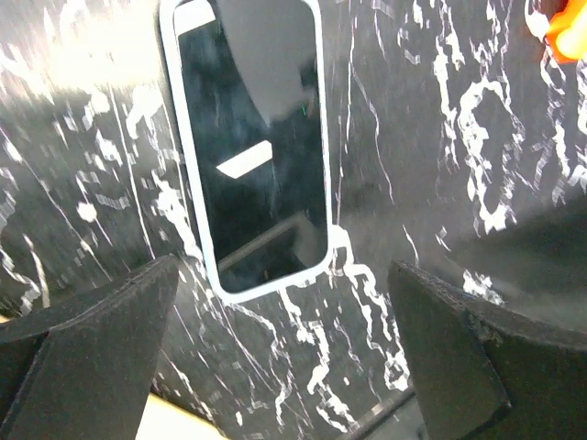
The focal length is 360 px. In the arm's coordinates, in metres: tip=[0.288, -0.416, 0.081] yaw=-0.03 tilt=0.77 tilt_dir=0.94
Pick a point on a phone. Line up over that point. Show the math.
Phone: at (245, 60)
Going straight down, the gripper lands at: (240, 237)
Error right in the image: about 0.003 m
Error up in the image: about 0.086 m
Image right, in the arm's axes = (cos(yaw), sin(yaw)) = (cos(-0.03), sin(-0.03)) = (1.000, -0.030)
Image up, in the arm's axes = (-sin(yaw), cos(yaw)) = (0.030, 1.000)
Move = error right * image right + error up * image up = 0.003 * (1.000, -0.030) + 0.086 * (0.030, 1.000) = (0.006, 0.086) m
New position = tip + move = (0.288, -0.416) + (0.006, 0.086) = (0.294, -0.330) m
Distance to move = sqrt(0.006^2 + 0.086^2) = 0.086 m
Lined up already (within 0.02 m)? 0.086 >= 0.02, so no
